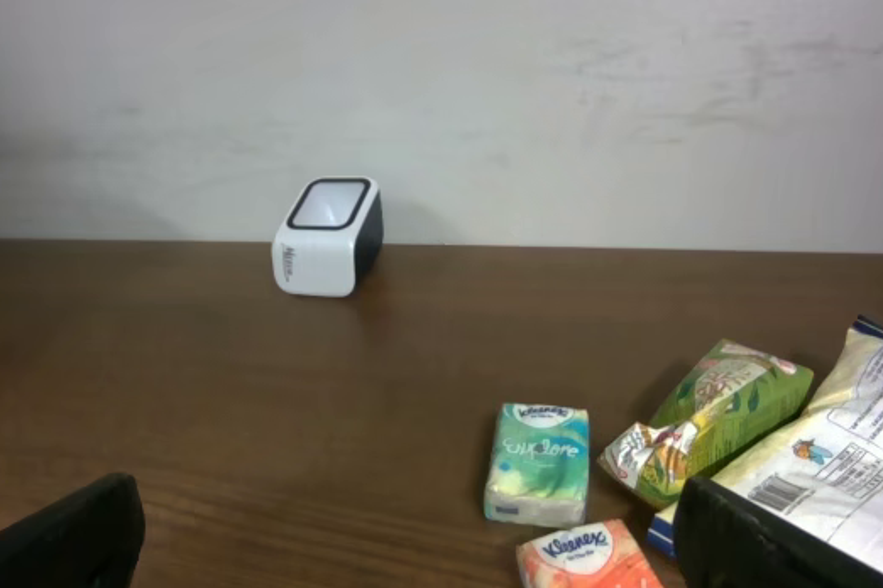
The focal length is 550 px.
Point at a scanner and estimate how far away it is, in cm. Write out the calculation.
Pixel: (327, 237)
Endpoints: (274, 236), (383, 236)
Size in the image = 383 - 274 = 109 px
True size ≈ 11.6 cm
Depth = focal length × true size / size in the image = 550 × 11.6 / 109 = 58.5 cm
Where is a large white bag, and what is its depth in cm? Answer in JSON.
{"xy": [868, 457], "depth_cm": 26.5}
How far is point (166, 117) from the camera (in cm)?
66.7
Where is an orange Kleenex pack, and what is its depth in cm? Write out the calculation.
Pixel: (597, 571)
Endpoints: (518, 563), (648, 563)
Size in the image = 648 - 518 = 130 px
True size ≈ 5.6 cm
Depth = focal length × true size / size in the image = 550 × 5.6 / 130 = 23.7 cm
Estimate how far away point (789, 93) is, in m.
0.486
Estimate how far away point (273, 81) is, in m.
0.607
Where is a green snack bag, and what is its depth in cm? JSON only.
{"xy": [709, 419], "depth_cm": 27.7}
